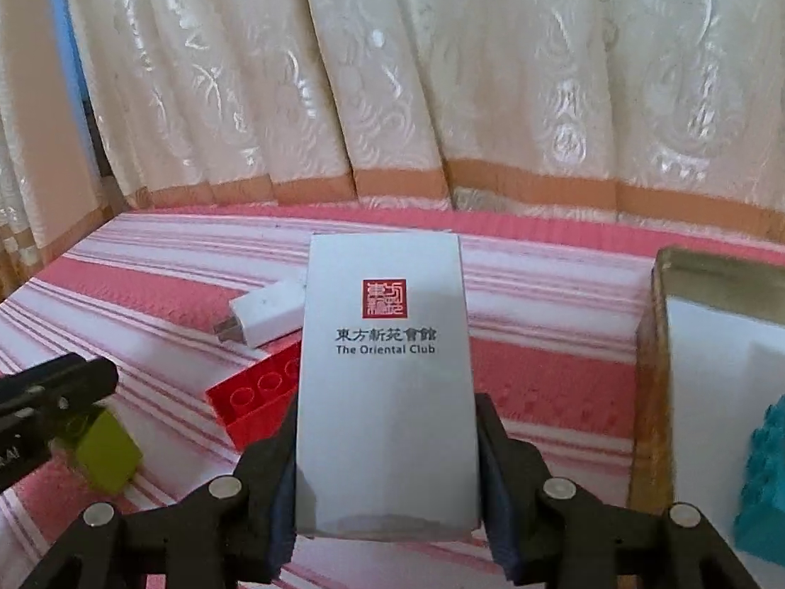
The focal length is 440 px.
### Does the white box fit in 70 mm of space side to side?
Yep

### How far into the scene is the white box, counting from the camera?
About 95 mm

